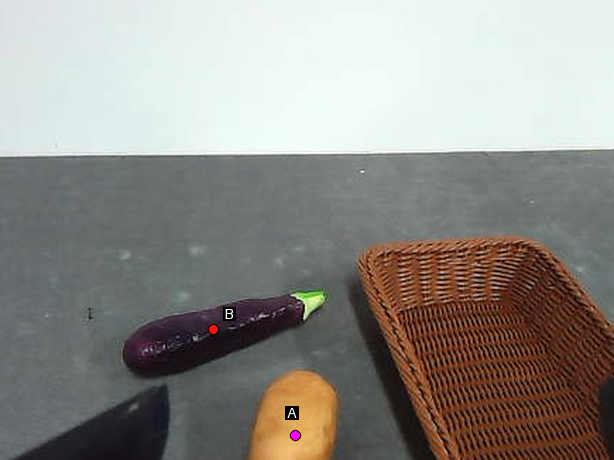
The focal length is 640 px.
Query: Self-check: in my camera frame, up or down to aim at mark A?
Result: Down from the camera's view.
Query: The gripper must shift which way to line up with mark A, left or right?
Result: I'd say left.
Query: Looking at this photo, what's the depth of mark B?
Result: I'd say 0.510 m.
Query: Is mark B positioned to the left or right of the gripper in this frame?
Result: That's left.
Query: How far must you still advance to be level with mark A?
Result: Roughly 0.236 m ahead of the tips.
